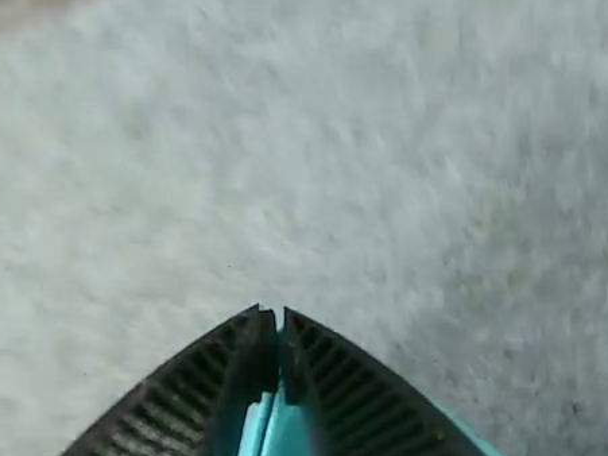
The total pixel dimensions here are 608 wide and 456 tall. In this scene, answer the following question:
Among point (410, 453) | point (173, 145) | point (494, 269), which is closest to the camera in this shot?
point (410, 453)

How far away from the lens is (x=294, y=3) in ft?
0.85

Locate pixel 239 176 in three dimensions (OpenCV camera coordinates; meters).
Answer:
(-0.027, -0.022, 0.256)

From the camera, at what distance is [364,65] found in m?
0.24

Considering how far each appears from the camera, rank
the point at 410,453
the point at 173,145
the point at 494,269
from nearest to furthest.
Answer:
the point at 410,453
the point at 494,269
the point at 173,145

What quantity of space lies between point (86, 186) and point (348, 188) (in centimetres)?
14.2

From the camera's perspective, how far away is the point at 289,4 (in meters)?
0.26

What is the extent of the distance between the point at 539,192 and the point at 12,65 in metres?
0.29

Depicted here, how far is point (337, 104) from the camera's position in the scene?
9.44 inches

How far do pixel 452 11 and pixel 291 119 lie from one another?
0.07m

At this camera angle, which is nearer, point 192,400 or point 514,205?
point 192,400

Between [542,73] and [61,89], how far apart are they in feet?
0.78

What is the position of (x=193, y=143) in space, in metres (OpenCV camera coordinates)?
(-0.049, -0.037, 0.271)

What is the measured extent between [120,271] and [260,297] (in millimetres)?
80

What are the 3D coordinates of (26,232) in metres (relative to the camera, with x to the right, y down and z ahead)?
(-0.142, 0.002, 0.318)

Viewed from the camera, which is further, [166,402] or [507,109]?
[507,109]

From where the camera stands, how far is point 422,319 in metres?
0.21

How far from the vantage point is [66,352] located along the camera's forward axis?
292 millimetres

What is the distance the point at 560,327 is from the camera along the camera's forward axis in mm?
191

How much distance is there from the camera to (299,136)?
24.5 cm

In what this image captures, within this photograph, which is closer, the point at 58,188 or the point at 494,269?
the point at 494,269

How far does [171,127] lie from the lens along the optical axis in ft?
0.92

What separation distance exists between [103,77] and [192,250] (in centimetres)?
11.1
